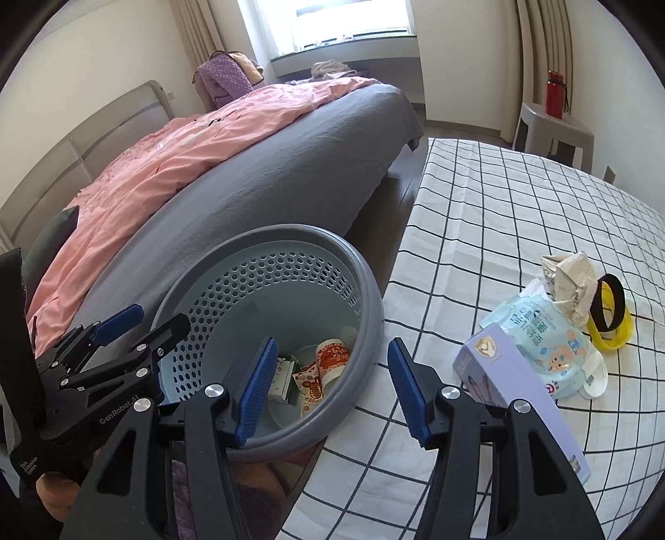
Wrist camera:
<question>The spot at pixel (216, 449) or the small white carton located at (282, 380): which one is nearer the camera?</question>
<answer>the spot at pixel (216, 449)</answer>
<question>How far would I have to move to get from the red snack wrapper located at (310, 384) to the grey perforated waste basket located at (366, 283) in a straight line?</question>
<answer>10.7 inches</answer>
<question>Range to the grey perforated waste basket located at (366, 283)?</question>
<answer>8.5 inches</answer>
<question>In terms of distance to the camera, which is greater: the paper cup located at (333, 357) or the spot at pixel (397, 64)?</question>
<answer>the spot at pixel (397, 64)</answer>
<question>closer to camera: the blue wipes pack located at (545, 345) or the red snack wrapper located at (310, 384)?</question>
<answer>the blue wipes pack</answer>
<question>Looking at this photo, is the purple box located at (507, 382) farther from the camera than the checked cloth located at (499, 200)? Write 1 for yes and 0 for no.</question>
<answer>0</answer>
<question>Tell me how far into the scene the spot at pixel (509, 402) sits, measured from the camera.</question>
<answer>4.5 inches</answer>
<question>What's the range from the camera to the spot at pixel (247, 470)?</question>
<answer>17.3 inches</answer>
